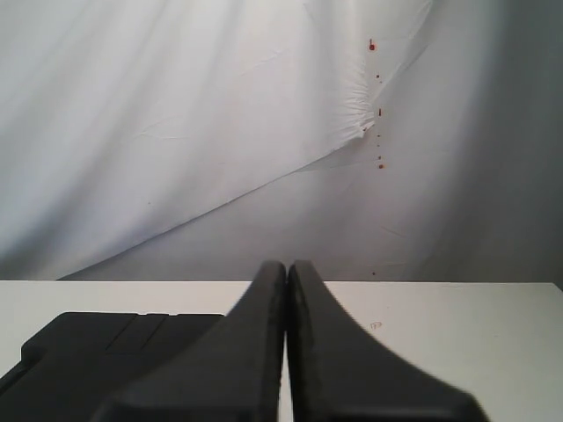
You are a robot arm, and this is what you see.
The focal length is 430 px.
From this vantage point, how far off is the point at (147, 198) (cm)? 98.9 cm
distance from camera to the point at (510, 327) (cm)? 57.2 cm
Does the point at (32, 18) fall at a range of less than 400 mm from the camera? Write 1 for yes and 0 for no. 0
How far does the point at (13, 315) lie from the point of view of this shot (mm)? 666 mm
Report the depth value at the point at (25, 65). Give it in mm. 913 mm
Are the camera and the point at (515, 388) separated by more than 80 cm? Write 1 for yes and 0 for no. 0
